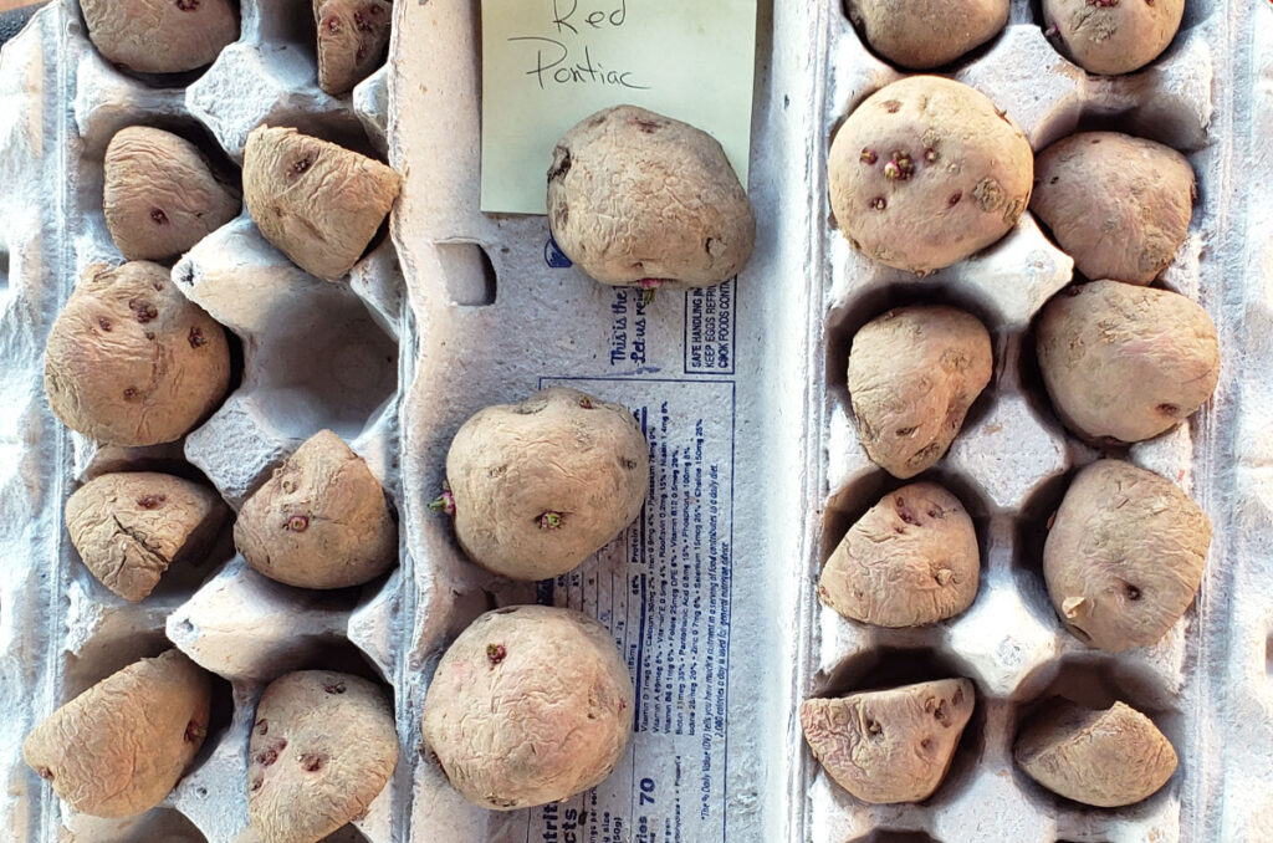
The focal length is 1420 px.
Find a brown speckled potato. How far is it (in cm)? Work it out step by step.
Pixel: (528, 708)
Edge pixels: (444, 770), (613, 642)
Apparent span = sqrt((613 - 444)**2 + (770 - 642)**2) = 212 px
Real span ~ 5.5 cm
Distance from the camera = focal length * real span / apparent span = 1420 * 5.5 / 212 = 36.8 cm
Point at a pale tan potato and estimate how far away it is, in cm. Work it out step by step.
Pixel: (647, 203)
Edge pixels: (552, 157), (749, 251)
Apparent span = sqrt((749 - 552)**2 + (251 - 157)**2) = 218 px
Real span ~ 6.0 cm
Distance from the camera = focal length * real span / apparent span = 1420 * 6.0 / 218 = 39.1 cm
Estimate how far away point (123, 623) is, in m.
0.40
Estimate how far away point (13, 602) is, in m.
0.41
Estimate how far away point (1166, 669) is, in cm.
36.2
